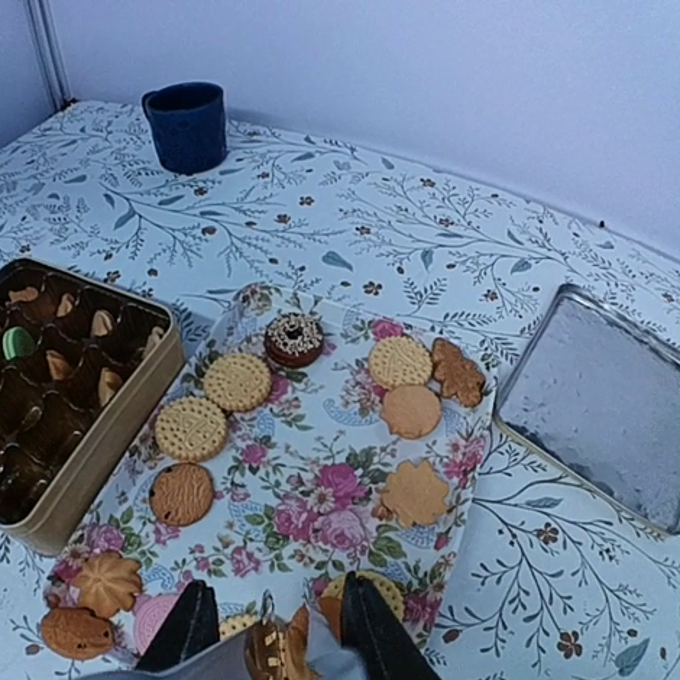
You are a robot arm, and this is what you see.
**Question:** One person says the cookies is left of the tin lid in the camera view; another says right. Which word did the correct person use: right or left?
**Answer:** Left.

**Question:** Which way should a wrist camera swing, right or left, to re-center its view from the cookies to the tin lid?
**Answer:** Right.

